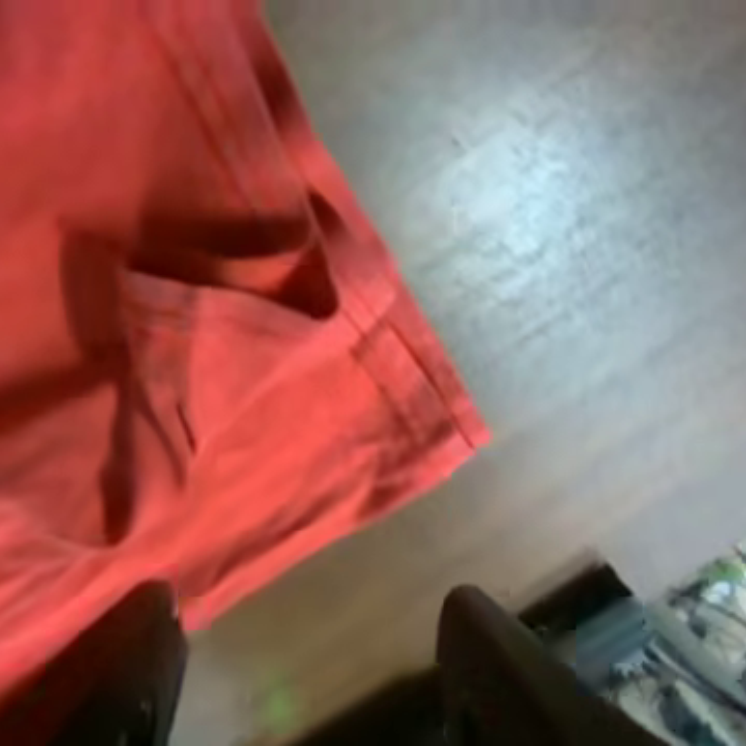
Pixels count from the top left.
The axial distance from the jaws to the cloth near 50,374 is 0.099 meters.
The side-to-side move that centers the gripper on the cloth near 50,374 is 0.072 meters to the left.
